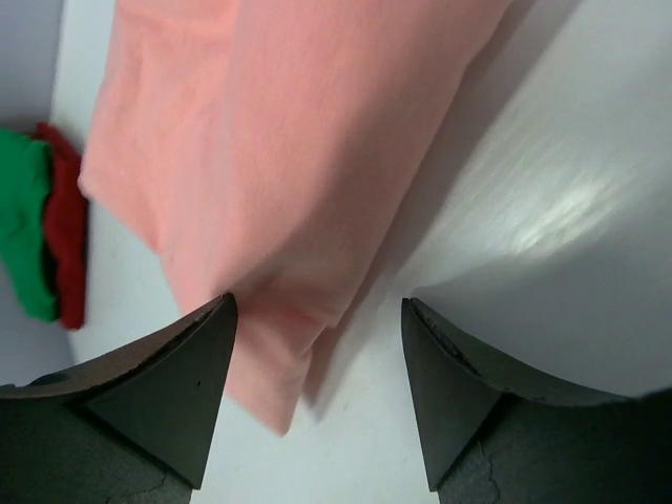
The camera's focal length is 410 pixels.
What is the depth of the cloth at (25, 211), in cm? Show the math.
Physical size: about 20.0 cm
Opposite edges: (22, 136), (30, 316)
Apparent size = sqrt((30 - 22)^2 + (316 - 136)^2) = 180 px
Distance = focal length * physical size / apparent size = 410 * 20.0 / 180 = 45.6 cm
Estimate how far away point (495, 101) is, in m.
0.120
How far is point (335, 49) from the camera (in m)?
0.107
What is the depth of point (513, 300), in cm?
12.2
